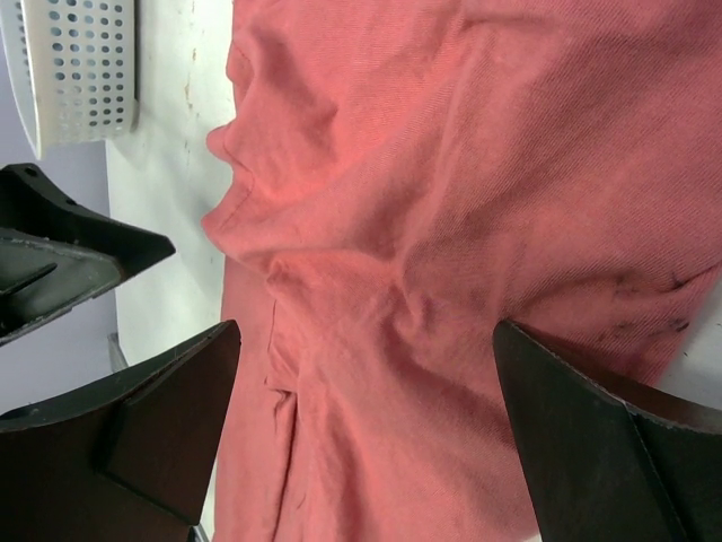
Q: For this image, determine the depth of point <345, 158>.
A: 7.4 in
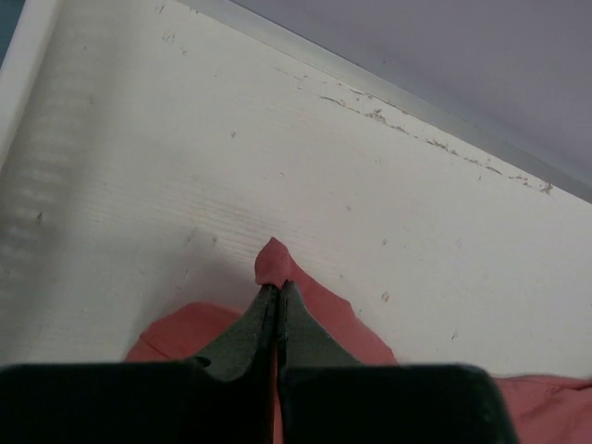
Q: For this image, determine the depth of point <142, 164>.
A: 9.0 in
